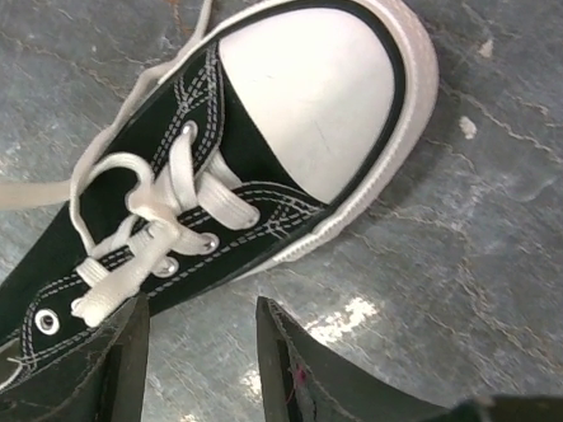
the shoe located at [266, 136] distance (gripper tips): 0.060 meters
